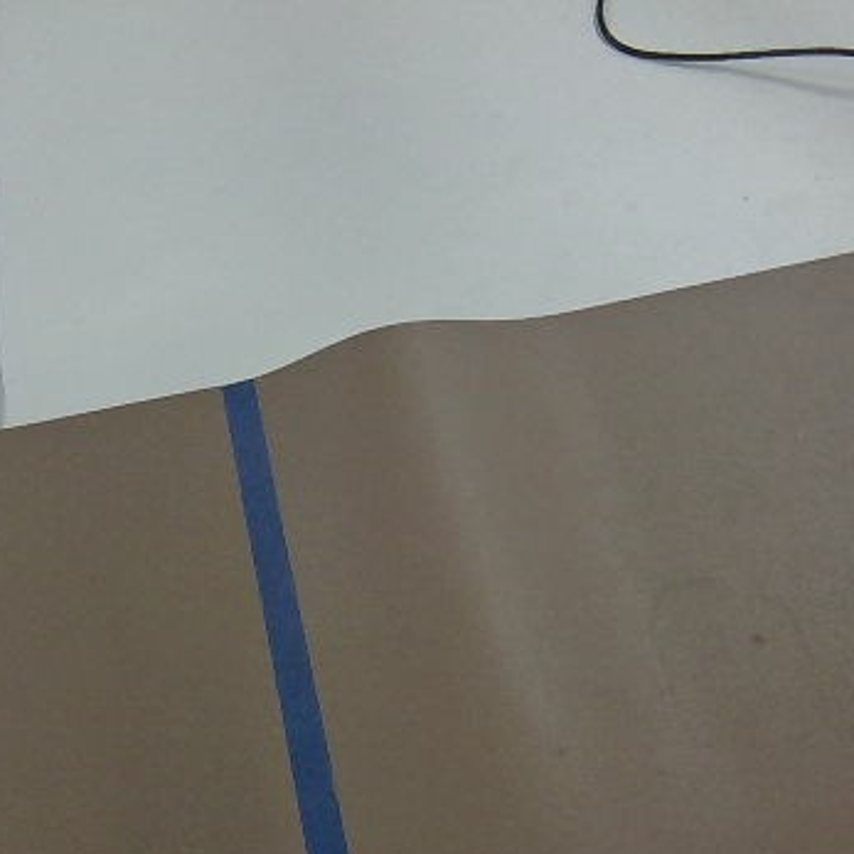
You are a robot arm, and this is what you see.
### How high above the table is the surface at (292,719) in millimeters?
104 mm.

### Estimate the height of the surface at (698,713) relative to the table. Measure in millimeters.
104 mm.

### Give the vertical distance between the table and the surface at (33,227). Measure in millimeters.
0 mm.

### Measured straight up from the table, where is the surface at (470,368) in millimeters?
106 mm.

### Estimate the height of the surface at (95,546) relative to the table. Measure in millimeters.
104 mm.

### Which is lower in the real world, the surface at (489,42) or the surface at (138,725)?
The surface at (489,42).

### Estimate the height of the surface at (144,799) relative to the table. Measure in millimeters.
104 mm.

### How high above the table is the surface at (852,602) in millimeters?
104 mm.

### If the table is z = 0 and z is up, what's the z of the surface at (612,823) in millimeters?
104 mm.

